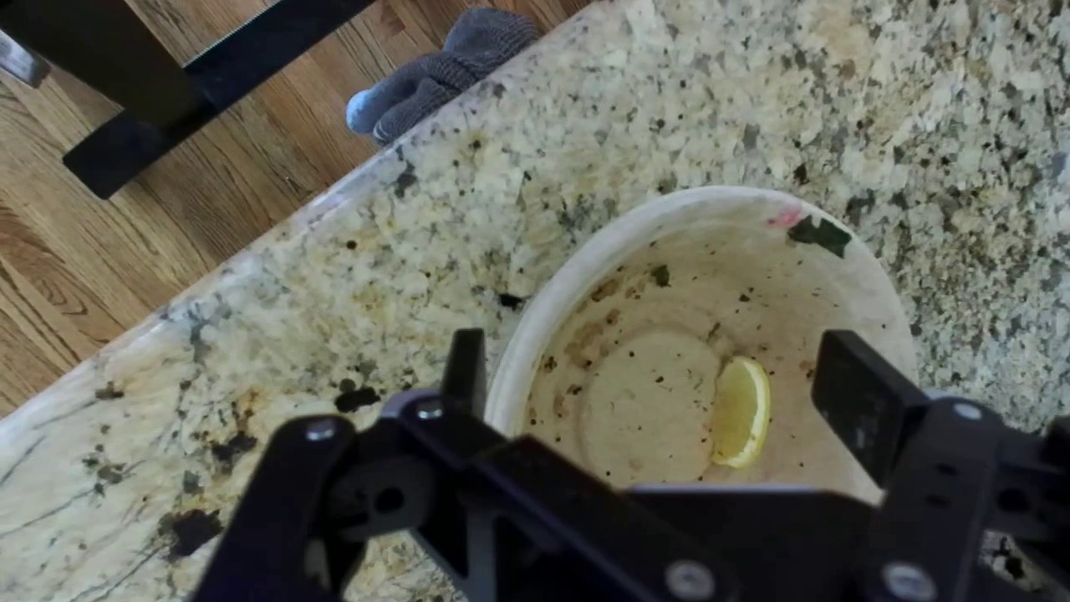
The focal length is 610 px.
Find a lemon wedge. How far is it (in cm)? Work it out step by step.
Pixel: (741, 413)
Opposite edges: (732, 468), (750, 358)
Span in pixels = sqrt((750 - 732)^2 + (468 - 358)^2) = 111 px
True span ≈ 5.4 cm
Depth = focal length * true span / span in pixels = 610 * 5.4 / 111 = 29.7 cm
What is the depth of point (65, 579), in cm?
23.2
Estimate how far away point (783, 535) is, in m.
0.09
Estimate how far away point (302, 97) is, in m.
1.11
